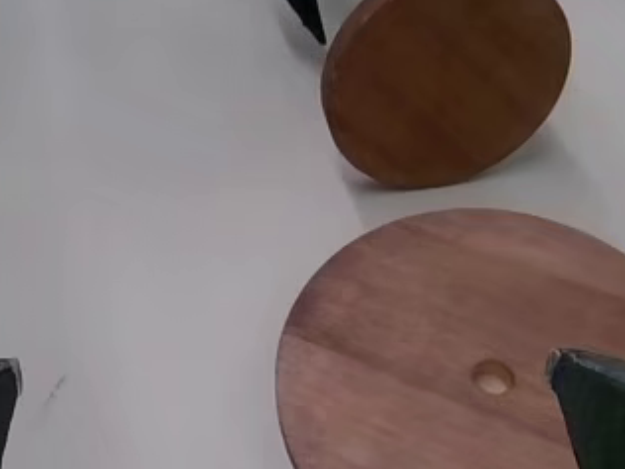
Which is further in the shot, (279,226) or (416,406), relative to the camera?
(279,226)

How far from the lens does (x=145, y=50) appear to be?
1.247 ft

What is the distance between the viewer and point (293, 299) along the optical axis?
0.290m

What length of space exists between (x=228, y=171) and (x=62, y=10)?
0.482 ft

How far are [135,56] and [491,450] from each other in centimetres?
24.6

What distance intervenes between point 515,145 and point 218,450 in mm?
165

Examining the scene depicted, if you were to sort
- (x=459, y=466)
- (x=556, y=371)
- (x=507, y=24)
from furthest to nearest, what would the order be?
(x=507, y=24) → (x=459, y=466) → (x=556, y=371)

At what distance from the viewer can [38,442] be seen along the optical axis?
25.1 centimetres

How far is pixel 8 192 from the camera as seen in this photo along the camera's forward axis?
323 millimetres

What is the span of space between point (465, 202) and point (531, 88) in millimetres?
48

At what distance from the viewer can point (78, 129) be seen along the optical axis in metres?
0.347

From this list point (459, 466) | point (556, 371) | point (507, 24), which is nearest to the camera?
point (556, 371)

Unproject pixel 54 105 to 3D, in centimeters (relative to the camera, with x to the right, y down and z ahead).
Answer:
(-11.9, -6.0, 35.7)

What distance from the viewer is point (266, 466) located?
249 mm

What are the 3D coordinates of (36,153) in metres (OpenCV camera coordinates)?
(-0.122, -0.036, 0.338)

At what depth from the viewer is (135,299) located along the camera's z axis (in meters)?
0.289

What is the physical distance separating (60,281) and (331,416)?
120 mm

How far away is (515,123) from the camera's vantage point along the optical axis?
0.313 meters

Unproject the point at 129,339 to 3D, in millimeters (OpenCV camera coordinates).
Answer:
(-66, 38, 278)

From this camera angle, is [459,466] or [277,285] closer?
[459,466]

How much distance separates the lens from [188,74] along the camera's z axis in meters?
0.368

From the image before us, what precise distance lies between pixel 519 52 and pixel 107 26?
204 mm
